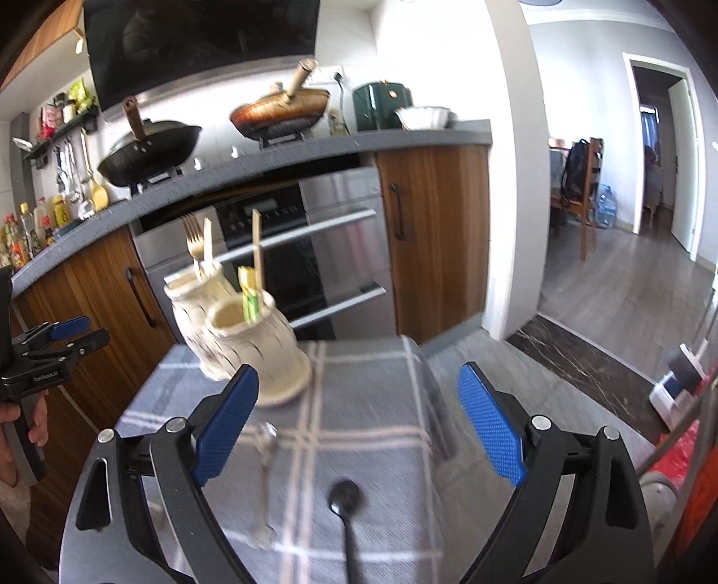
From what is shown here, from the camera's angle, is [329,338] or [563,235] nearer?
[329,338]

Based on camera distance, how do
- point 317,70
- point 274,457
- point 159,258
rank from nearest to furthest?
point 274,457 < point 159,258 < point 317,70

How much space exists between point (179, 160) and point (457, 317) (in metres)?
1.073

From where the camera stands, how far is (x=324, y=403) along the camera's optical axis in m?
0.297

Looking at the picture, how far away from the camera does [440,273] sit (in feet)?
2.778

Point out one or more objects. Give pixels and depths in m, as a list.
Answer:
- black spoon (344,499): 0.188 m
- holder (242,328): 0.245 m
- silver fork (266,472): 0.223 m

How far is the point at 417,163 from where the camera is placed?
0.659 meters

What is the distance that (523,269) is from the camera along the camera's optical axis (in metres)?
0.892

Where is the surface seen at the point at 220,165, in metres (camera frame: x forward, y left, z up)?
(0.444, 0.259, 0.249)

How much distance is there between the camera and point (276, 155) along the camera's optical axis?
48.5 cm

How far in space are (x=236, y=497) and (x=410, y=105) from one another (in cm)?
126.9

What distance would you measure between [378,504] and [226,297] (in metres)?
0.274

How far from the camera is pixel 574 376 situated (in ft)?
2.436

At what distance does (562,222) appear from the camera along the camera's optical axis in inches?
79.71

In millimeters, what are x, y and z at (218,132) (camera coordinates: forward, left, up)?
(844, 534, 632)

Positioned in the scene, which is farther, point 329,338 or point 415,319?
point 415,319

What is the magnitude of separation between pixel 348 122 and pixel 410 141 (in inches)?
23.46

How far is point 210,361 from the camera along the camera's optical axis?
312mm
